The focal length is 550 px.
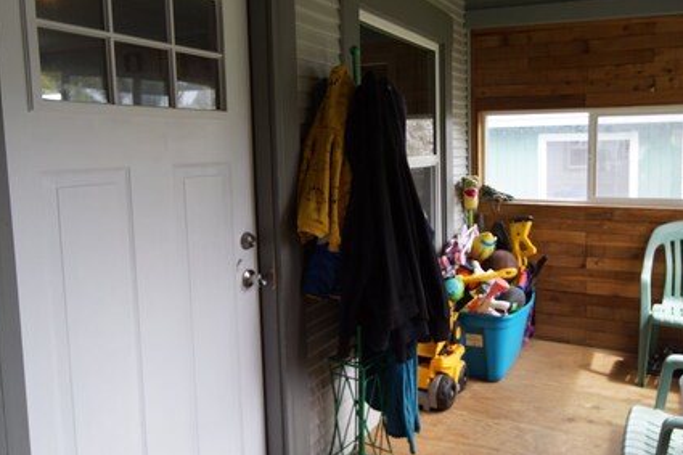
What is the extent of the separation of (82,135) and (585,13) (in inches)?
124

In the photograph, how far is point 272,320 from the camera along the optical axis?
2.10 meters

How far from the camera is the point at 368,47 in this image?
9.04 feet

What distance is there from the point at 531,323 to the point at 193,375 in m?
2.72

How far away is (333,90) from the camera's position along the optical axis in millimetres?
2080

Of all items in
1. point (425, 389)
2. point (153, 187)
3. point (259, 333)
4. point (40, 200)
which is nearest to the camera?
point (40, 200)

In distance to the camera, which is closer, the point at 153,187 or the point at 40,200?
the point at 40,200

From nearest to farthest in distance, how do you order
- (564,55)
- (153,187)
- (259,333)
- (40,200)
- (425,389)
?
(40,200), (153,187), (259,333), (425,389), (564,55)

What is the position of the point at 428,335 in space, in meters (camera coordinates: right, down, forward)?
(0.35, 0.42, 2.17)

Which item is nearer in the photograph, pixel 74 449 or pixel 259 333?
pixel 74 449

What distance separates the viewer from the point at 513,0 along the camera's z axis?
11.6 feet

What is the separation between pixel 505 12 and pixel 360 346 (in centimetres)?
260

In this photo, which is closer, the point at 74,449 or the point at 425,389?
the point at 74,449

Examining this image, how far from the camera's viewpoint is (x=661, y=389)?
205 cm

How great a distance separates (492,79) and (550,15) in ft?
1.93

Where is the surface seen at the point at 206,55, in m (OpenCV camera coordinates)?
(-0.44, -0.57, 1.84)

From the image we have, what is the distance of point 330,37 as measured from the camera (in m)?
2.27

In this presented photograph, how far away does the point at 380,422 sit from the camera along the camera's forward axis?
2718mm

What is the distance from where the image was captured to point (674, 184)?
339 centimetres

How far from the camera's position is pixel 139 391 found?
1.70 m

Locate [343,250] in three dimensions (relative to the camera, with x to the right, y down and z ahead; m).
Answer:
(0.01, 0.08, 2.05)

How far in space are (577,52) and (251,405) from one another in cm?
298

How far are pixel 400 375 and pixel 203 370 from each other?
0.78 meters
